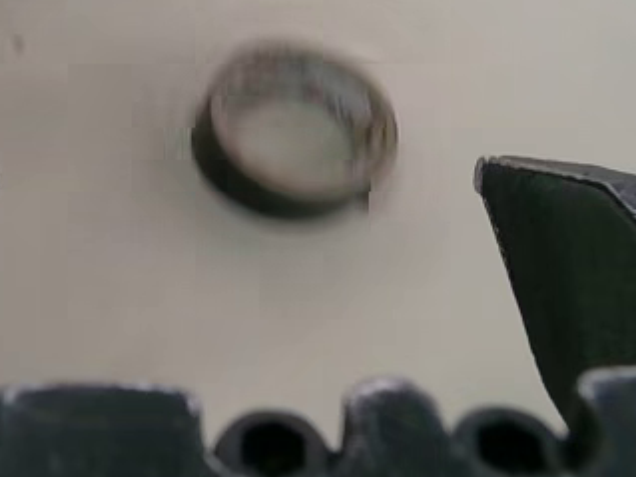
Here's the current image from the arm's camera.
Q: Which is the more faraway one, pixel (266, 48) or pixel (489, 186)?
A: Pixel (266, 48) is further.
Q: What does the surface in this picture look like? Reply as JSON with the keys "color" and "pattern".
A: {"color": "beige", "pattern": "plain"}
Q: What's the camera-distance offset of pixel (252, 62) beyond pixel (553, 260) (cm)? Roughly is fine.
A: I'd say 13 cm.
Q: Measure how much further back the tape roll at pixel (290, 128) is relative to pixel (579, 238). I need it in cm. Roughly is fine.
A: The gap is 14 cm.
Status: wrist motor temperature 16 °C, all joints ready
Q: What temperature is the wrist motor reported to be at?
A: 16 °C
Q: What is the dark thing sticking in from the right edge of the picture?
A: Probably a gripper finger
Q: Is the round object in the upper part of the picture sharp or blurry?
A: Blurry
